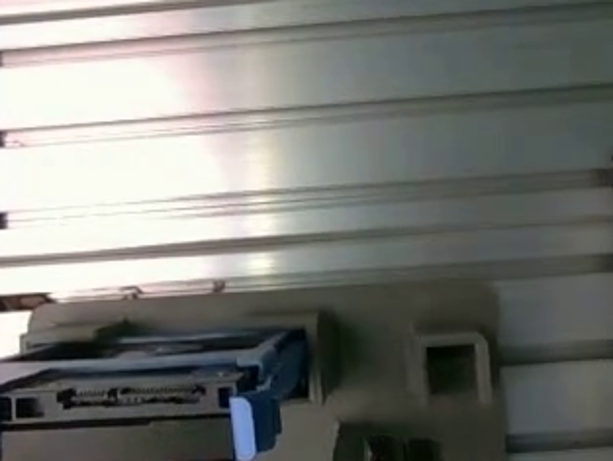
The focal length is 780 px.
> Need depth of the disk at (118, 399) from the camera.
~21.6 centimetres
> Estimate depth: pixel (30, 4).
~38.1 centimetres
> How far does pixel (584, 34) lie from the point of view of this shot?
~35.4 centimetres
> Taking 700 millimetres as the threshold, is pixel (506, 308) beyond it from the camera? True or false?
false
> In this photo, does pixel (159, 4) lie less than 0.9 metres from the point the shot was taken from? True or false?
true
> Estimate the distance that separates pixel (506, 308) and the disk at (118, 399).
~20.1 centimetres
